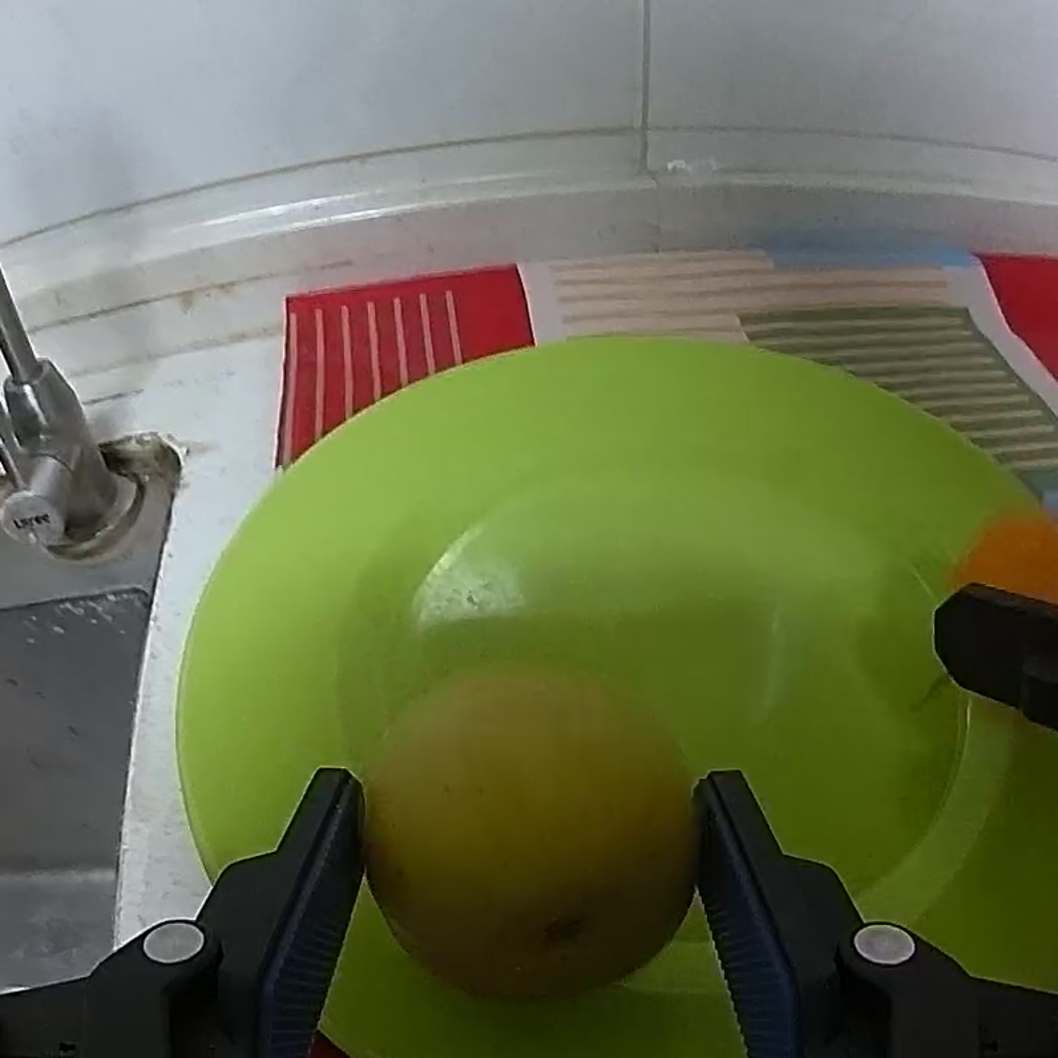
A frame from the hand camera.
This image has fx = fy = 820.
Operator: In a left-right mirrored copy of the photo, which side of the small yellow fruit at (533,832) is the orange at (1036,557) on, left or right?
Robot: Left.
Operator: To focus on the small yellow fruit at (533,832) instead of the orange at (1036,557), should a photographer set the lens farther or nearer?
Robot: Nearer.
Operator: Which vertical edge of the picture, left or right, is furthest from the orange at (1036,557)?
Robot: Left.
Operator: With sorted(objs, key=lambda o: -o.x), would the lime green plate at (739,533) appear before or after a detection at the image's centre column?
Robot: Before.
